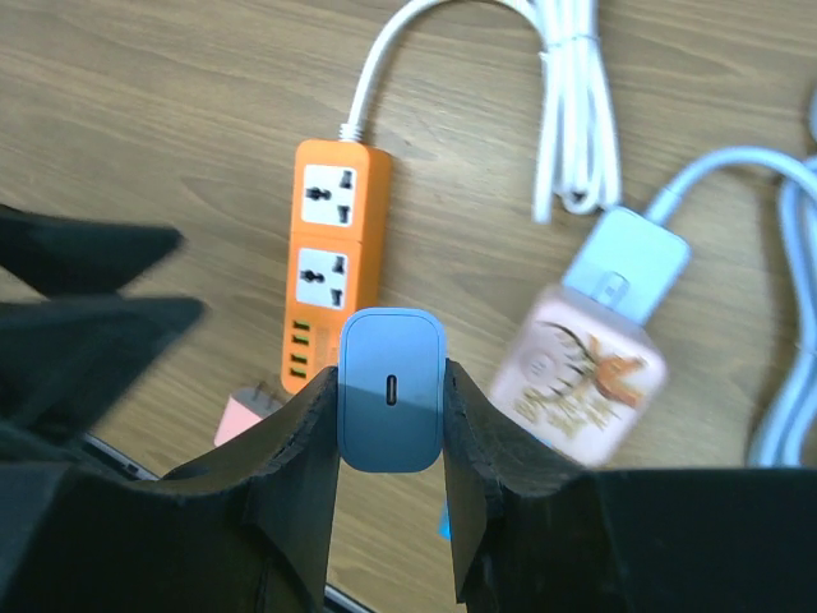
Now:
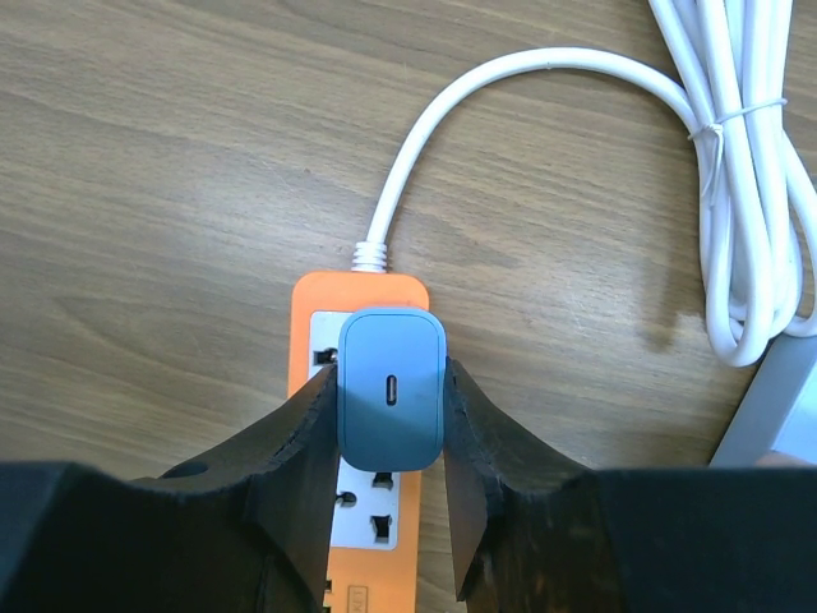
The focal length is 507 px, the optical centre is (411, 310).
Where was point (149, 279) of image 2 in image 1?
[227, 167]
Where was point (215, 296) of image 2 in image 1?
[261, 178]
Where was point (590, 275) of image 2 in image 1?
[480, 165]
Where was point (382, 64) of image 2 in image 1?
[355, 20]
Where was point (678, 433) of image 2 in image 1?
[534, 280]
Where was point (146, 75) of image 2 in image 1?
[224, 38]
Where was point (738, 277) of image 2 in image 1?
[558, 165]
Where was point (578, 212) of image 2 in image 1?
[475, 120]
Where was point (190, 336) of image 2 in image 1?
[248, 202]
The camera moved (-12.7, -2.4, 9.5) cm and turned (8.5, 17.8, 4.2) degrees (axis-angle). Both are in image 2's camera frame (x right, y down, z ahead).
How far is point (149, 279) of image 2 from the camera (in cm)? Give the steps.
Same point in image 1: (227, 167)
Lens distortion: small
Corrected for the turn = (227, 167) rotated by (-8.5, -17.8, -4.2) degrees = (19, 249)
Shift in x = 19 − 149 = -130 px
Pixels from centre = 19 − 411 = -392 px
Depth = (focal length × move right − pixels from centre × move ahead) / shift = (507 × (-12.7) − (-392) × 9.5) / (-130) = (-6438.9 − (-3724)) / (-130) = -2714.9 / (-130) = 20.9 cm
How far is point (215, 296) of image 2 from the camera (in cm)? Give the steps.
Same point in image 1: (261, 178)
Lens distortion: small
Corrected for the turn = (261, 178) rotated by (-8.5, -17.8, -4.2) degrees = (65, 261)
Shift in x = 65 − 215 = -150 px
Pixels from centre = 65 − 411 = -346 px
Depth = (focal length × move right − pixels from centre × move ahead) / shift = (507 × (-12.7) − (-346) × 9.5) / (-150) = (-6438.9 − (-3287)) / (-150) = -3151.9 / (-150) = 21.0 cm
